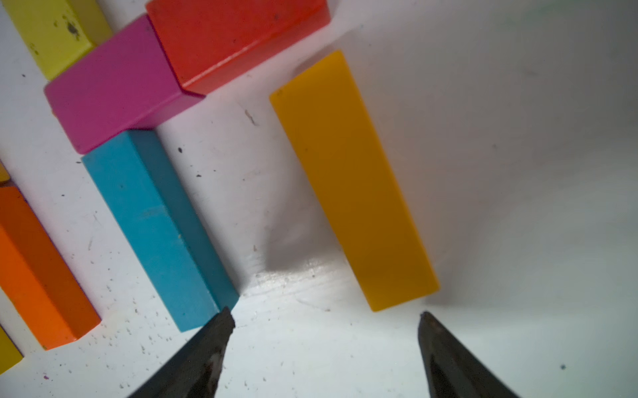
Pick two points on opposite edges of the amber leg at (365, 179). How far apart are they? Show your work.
Real size ≈ 2.8 cm
Opposite edges: (318, 200), (391, 169)
Apparent size = √((391 - 318)² + (200 - 169)²) = 79 px
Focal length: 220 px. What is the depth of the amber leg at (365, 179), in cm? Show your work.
Distance = focal length × real size / apparent size = 220 × 2.8 / 79 = 7.8 cm
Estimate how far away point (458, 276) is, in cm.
9.8
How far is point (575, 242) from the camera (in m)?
0.087
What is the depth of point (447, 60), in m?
0.079
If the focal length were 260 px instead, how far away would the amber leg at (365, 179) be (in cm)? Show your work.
Distance = focal length × real size / apparent size = 260 × 2.8 / 79 = 9.2 cm
